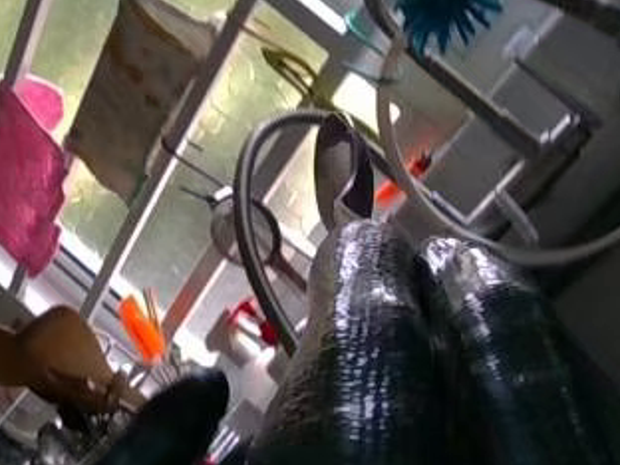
Looking at this photo, is pixel 261,338 or pixel 551,42 farther from where the picture was taken?
pixel 261,338
From the camera, how far is pixel 416,406 (inches)? Digits only.
2.4
From the camera's point of view, is pixel 22,285 or pixel 487,279 farther away?
pixel 22,285
Is distance camera to pixel 247,165 smaller than 10 inches?
No.
Report the depth value at pixel 140,342. (in inches) Digits only.
35.6
